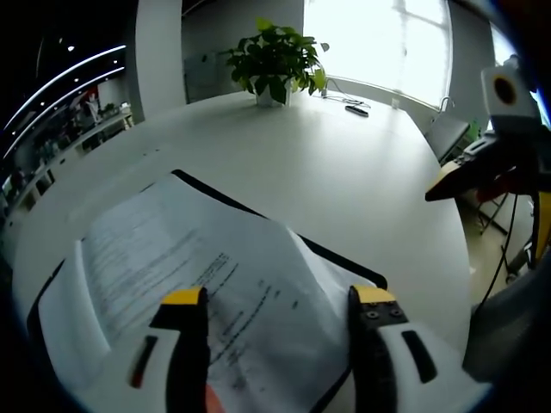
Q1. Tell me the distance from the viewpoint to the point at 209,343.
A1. Approximately 0.087 meters.

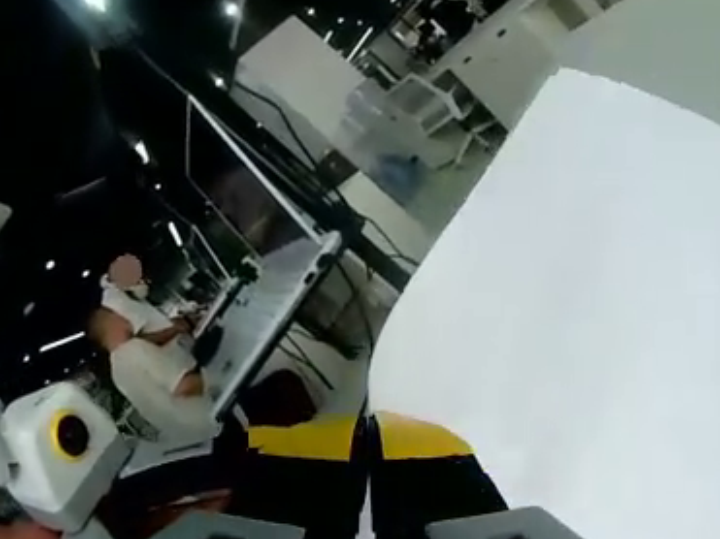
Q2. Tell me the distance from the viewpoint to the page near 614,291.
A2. Approximately 0.254 meters.

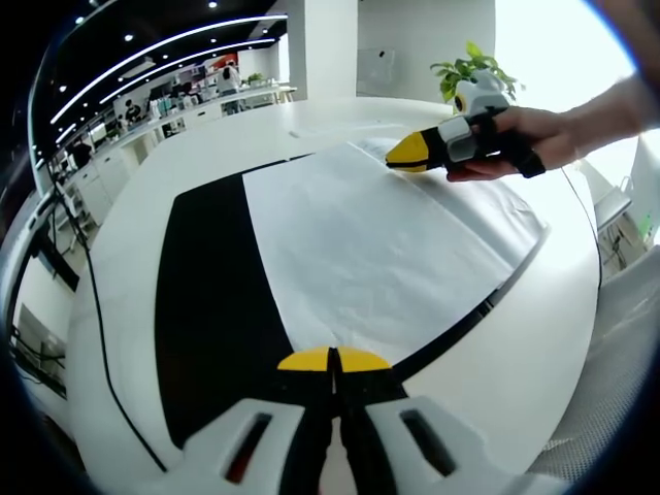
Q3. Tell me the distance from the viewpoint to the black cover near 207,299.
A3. Approximately 0.147 meters.

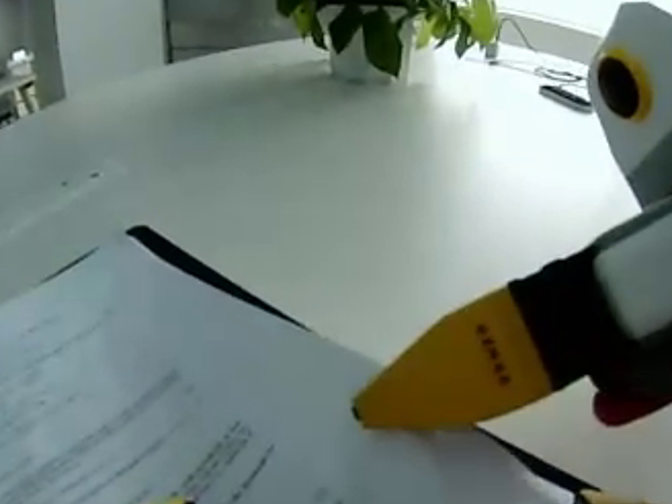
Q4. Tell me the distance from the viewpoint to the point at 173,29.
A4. Approximately 2.955 meters.

